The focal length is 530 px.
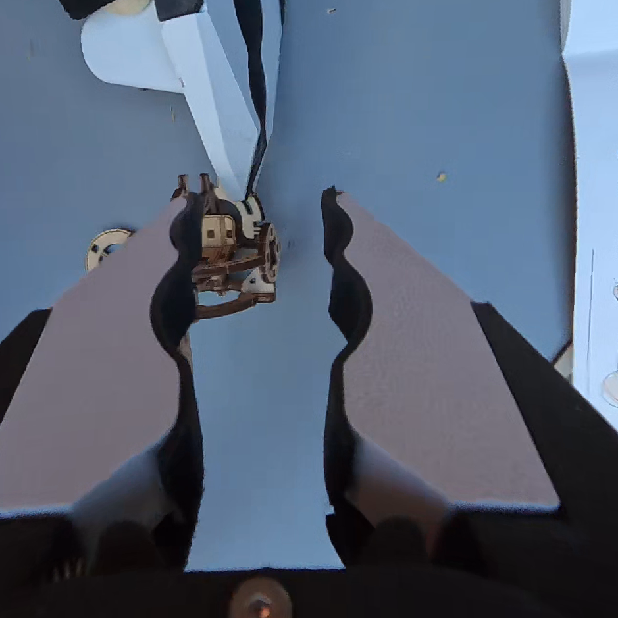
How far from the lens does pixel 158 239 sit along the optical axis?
0.359 ft

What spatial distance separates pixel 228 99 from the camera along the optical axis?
0.516ft

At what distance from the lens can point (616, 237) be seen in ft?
0.635

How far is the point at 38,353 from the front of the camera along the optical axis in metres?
0.083

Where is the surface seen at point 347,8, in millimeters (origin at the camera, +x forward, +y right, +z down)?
(194, 15, -118)

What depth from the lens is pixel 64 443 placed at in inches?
2.79

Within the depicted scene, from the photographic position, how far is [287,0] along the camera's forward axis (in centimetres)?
19.6

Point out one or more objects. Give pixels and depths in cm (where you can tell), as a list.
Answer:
- model [233, 248]: 19.5 cm
- loose round wooden disc [106, 245]

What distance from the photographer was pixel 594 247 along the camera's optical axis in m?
0.195

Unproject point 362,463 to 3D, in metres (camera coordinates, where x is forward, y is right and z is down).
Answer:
(0.074, 0.007, 0.020)

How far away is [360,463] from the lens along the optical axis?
2.92 inches
